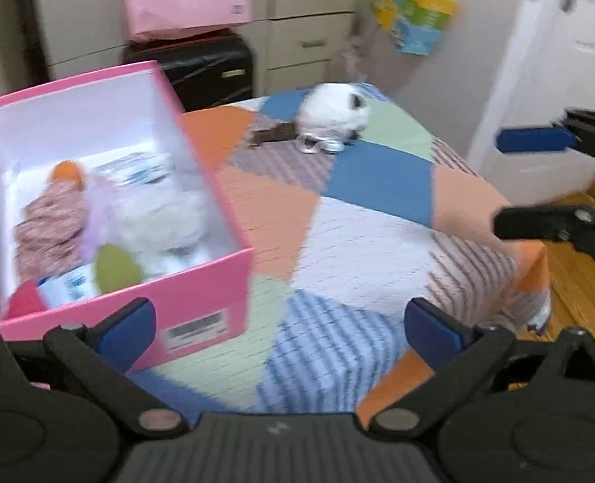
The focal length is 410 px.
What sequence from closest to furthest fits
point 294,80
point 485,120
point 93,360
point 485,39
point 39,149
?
1. point 93,360
2. point 39,149
3. point 485,39
4. point 485,120
5. point 294,80

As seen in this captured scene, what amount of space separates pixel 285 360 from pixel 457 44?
998mm

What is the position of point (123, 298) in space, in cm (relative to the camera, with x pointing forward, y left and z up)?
(21.0, 9.6, -3.3)

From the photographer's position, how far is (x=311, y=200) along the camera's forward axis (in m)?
0.432

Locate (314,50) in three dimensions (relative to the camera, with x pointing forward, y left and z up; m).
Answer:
(1.343, -0.069, 0.681)

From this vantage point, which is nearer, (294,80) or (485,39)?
(485,39)

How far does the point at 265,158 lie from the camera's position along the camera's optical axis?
468 millimetres

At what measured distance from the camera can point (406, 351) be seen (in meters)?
0.340

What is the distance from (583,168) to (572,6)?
86.9cm

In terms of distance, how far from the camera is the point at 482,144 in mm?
1055

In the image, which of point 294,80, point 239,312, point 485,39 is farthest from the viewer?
point 294,80

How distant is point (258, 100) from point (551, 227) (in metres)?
0.465

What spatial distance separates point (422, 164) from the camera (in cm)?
49.3

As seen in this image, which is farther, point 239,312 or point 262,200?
point 262,200

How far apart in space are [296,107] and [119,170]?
0.284m

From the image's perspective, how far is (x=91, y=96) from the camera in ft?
1.243

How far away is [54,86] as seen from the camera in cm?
34.8

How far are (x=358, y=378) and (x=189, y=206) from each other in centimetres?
19.4

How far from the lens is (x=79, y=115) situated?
387 mm

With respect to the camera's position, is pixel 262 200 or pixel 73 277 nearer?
pixel 73 277

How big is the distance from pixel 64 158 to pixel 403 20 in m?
0.930

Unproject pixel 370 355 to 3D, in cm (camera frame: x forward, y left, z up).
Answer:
(31.9, -6.0, -9.3)

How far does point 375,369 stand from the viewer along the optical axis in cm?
32.5
